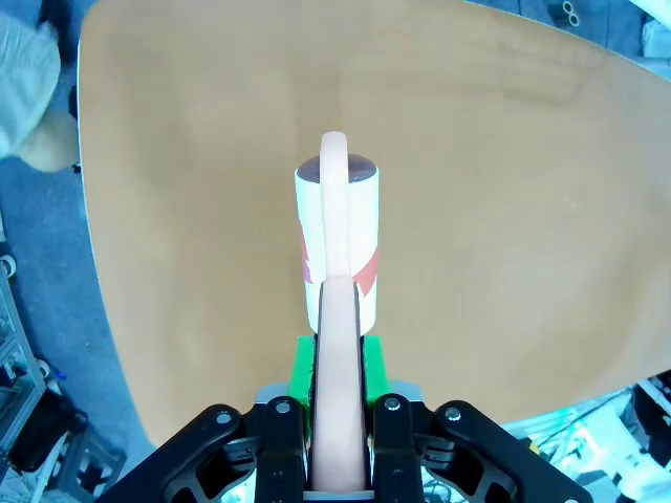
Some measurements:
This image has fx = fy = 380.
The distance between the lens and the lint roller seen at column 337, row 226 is 6 inches.
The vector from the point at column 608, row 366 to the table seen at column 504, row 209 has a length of 17 inches.
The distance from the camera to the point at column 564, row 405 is 22 inches.
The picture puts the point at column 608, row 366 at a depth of 22 inches.
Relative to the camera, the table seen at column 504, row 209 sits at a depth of 16 inches.
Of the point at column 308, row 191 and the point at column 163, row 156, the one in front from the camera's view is the point at column 308, row 191.
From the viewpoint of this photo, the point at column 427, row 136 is 14 inches away.
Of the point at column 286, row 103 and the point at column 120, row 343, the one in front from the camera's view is the point at column 286, row 103.
